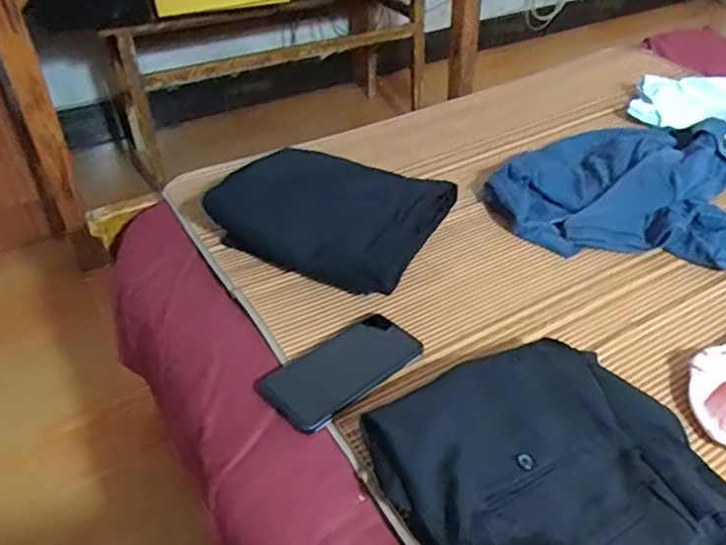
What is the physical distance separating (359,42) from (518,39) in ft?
2.74

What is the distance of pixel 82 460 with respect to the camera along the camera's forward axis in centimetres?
106.5

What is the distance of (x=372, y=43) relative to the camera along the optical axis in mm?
1789

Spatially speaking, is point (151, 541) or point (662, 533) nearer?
point (662, 533)

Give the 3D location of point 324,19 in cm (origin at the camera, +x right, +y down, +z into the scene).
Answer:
(-10.9, -71.3, 170.4)

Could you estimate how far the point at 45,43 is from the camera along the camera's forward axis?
158.8 cm

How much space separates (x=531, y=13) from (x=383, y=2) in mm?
856

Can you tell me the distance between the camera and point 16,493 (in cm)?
103.5

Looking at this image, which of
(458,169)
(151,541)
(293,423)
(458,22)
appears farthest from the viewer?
(458,22)

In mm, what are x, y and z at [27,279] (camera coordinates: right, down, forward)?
(-817, 18, 1482)

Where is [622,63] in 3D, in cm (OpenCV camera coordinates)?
(49.1, -39.4, 113.5)

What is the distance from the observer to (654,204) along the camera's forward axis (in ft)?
2.54

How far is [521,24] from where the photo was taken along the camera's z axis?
2.24m

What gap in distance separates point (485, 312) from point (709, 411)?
0.24 metres

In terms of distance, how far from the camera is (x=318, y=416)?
1.823ft

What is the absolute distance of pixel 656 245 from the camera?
2.451ft

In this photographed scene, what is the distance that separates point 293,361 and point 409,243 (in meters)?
0.20

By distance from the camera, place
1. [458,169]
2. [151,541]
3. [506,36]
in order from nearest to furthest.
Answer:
[458,169], [151,541], [506,36]

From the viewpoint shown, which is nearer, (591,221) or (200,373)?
(200,373)

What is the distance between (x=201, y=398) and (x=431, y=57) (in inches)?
65.15

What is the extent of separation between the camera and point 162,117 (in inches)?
80.32

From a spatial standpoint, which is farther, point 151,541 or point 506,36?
point 506,36

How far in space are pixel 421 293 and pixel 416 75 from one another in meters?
1.29
